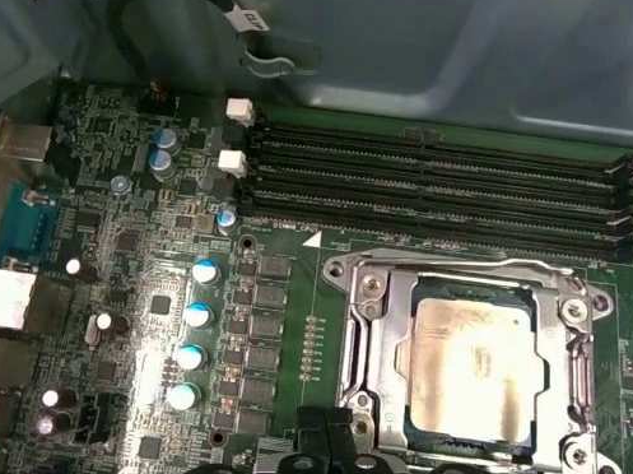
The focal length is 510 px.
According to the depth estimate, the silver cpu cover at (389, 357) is 7 inches from the camera.
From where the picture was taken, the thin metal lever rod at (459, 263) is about 7 inches away.
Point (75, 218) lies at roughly 7 inches from the camera.
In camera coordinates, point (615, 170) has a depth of 7 inches.
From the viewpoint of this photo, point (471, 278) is 7 inches away.
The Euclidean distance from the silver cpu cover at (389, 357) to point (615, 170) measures 4 inches.
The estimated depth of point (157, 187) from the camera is 7 inches.
